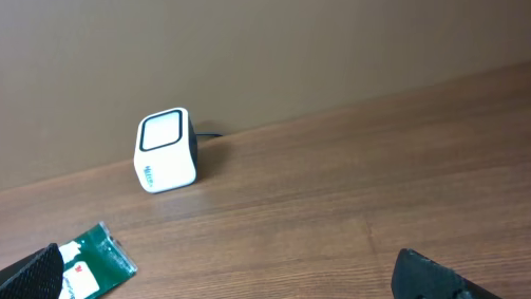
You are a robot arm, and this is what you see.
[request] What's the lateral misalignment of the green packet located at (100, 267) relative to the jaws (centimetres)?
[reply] 15.0 cm left
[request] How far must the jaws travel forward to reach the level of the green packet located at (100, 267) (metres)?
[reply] 0.227 m
